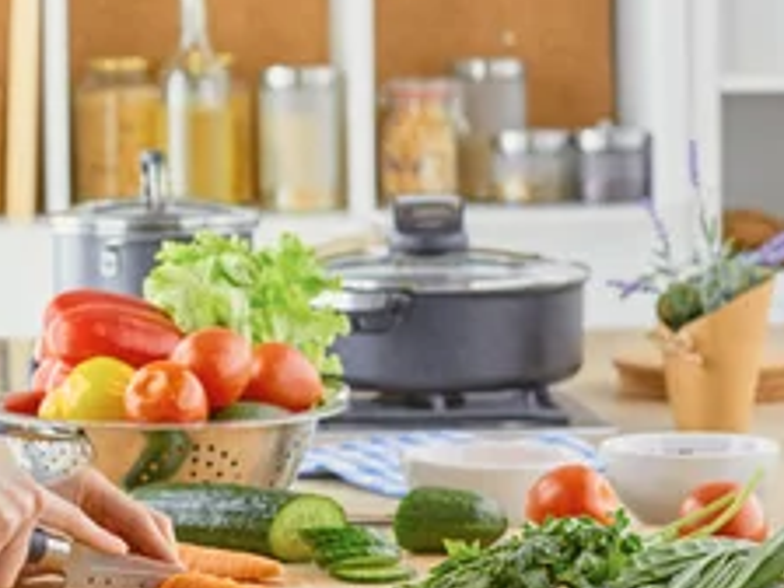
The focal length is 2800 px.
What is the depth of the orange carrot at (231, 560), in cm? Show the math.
Opposite edges: (179, 555), (283, 573)
True size: about 7.9 cm
Apparent size = sqrt((283 - 179)^2 + (573 - 555)^2) = 106 px
Distance = focal length * true size / apparent size = 2800 * 7.9 / 106 = 208.7 cm
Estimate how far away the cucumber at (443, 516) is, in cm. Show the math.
Opposite edges: (392, 520), (509, 520)
True size: about 9.3 cm
Apparent size = 509 - 392 = 117 px
Distance = focal length * true size / apparent size = 2800 * 9.3 / 117 = 222.6 cm
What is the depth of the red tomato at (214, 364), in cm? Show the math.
Opposite edges: (188, 334), (240, 400)
True size: about 7.2 cm
Apparent size = sqrt((240 - 188)^2 + (400 - 334)^2) = 84 px
Distance = focal length * true size / apparent size = 2800 * 7.2 / 84 = 240.0 cm
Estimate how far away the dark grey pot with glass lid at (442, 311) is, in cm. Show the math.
Opposite edges: (328, 268), (587, 270)
True size: about 27.8 cm
Apparent size = sqrt((587 - 328)^2 + (270 - 268)^2) = 259 px
Distance = focal length * true size / apparent size = 2800 * 27.8 / 259 = 300.5 cm
